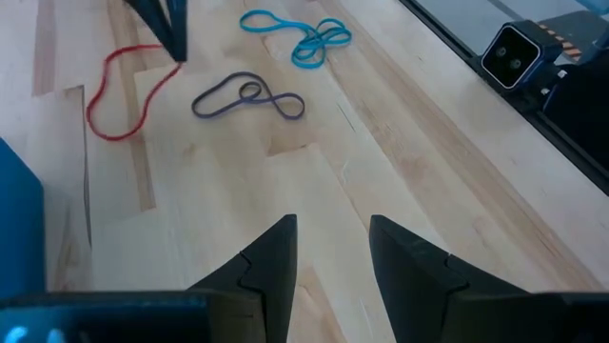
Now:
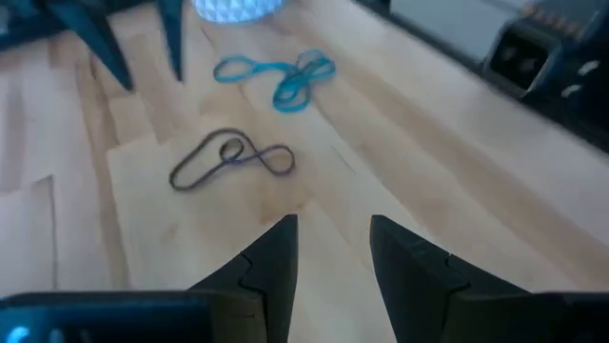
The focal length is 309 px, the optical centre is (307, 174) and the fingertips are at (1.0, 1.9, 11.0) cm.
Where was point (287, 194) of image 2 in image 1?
[293, 135]
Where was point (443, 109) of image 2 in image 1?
[437, 90]
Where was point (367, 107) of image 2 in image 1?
[373, 77]
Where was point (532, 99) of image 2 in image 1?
[512, 95]
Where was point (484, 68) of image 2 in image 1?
[478, 61]
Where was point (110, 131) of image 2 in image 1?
[138, 56]
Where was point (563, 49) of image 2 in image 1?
[546, 54]
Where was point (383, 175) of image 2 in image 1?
[379, 137]
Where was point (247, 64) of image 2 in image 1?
[272, 19]
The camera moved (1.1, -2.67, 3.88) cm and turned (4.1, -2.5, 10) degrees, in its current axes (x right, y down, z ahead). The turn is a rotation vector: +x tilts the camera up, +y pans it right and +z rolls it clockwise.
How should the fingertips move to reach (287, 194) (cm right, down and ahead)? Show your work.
In image 1: (293, 135)
Lens distortion: small
Without the rotation = (293, 135) rotated by (-4.1, 2.5, -10) degrees = (302, 159)
Disparity in y = 159 - 194 = -35 px
Pixels from centre = 159 - 174 = -15 px
Depth = (focal length * move down - pixels from centre * move ahead) / disparity = (309 * (-2.67) - (-15) * 3.88) / (-35) = (-825.03 - (-58.2)) / (-35) = -766.83 / (-35) = 21.9 cm
Right of the camera = (x - centre x) * depth / focal length = (287 - 307) * 21.9 / 309 = -1.4 cm
Down from the camera = (y - centre y) * depth / focal length = (194 - 174) * 21.9 / 309 = 1.4 cm
From the fingertips = (right, down, depth) - fingertips = (-1.4, 1.4, 21.9) - (1.0, 1.9, 11.0) = (-2.4, -0.5, 10.9) cm
Would the fingertips close on that exact spot? no
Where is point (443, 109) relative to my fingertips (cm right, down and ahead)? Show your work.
In image 1: (437, 90)
Lens distortion: small
Without the rotation = (437, 90) rotated by (-4.1, 2.5, -10) degrees = (436, 90)
Disparity in y = 90 - 109 = -19 px
Pixels from centre = 90 - 174 = -84 px
Depth = (focal length * move down - pixels from centre * move ahead) / disparity = (309 * (-2.67) - (-84) * 3.88) / (-19) = (-825.03 - (-325.92)) / (-19) = -499.11 / (-19) = 26.3 cm
Right of the camera = (x - centre x) * depth / focal length = (443 - 307) * 26.3 / 309 = 11.6 cm
Down from the camera = (y - centre y) * depth / focal length = (109 - 174) * 26.3 / 309 = -5.5 cm
From the fingertips = (right, down, depth) - fingertips = (11.6, -5.5, 26.3) - (1.0, 1.9, 11.0) = (10.6, -7.4, 15.3) cm
Would the fingertips close on that exact spot? no
